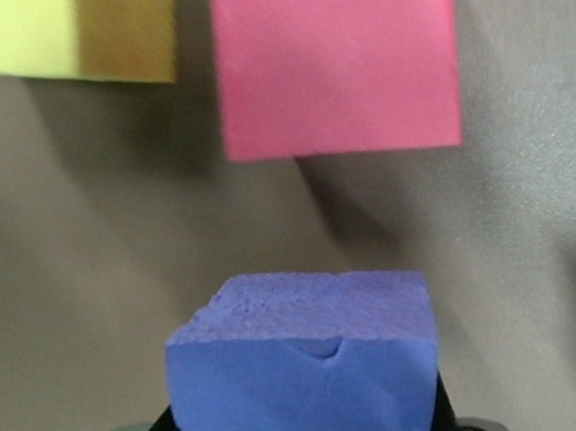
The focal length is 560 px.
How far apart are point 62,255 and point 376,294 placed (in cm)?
13.9

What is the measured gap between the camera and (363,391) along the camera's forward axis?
0.383 feet

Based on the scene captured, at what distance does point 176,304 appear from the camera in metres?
0.222

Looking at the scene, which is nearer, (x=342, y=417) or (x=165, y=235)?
(x=342, y=417)

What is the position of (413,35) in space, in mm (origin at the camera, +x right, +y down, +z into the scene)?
(29, -42, 126)

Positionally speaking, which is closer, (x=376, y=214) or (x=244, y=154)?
(x=244, y=154)

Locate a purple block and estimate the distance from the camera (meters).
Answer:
[309,389], 0.119 meters

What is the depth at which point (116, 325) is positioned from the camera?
0.231 metres

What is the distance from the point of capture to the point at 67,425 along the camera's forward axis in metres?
0.246

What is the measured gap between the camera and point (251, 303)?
0.142m

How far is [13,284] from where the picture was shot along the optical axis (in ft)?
0.785

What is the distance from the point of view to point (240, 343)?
0.119m

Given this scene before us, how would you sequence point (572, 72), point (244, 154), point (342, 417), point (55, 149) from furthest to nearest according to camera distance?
point (55, 149), point (572, 72), point (244, 154), point (342, 417)

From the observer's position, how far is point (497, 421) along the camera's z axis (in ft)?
0.649

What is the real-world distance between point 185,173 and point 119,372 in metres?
0.086

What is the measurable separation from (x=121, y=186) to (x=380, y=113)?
0.122 meters

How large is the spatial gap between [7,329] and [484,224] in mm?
194

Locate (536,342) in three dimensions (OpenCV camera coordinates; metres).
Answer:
(0.087, 0.045, 0.189)
